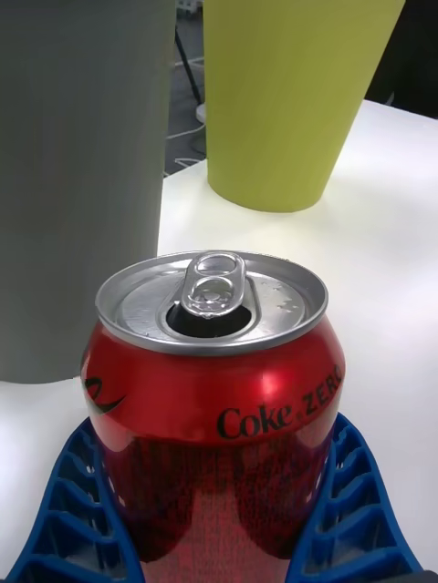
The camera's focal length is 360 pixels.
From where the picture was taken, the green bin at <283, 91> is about 0.333 m away.
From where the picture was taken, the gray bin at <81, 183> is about 0.162 m away.
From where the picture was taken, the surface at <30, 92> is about 0.130 m away.
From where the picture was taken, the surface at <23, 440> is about 0.224 m away.
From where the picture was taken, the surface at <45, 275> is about 0.186 m away.
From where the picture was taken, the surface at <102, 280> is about 0.209 m away.
